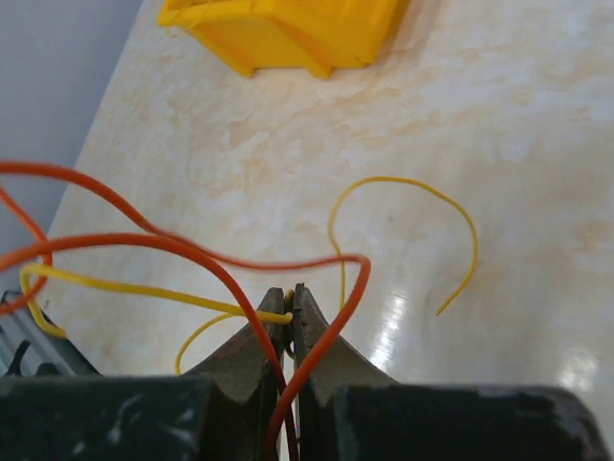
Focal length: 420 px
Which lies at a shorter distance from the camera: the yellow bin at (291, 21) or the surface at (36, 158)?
the yellow bin at (291, 21)
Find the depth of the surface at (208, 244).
about 335 millimetres
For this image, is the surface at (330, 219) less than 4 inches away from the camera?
no
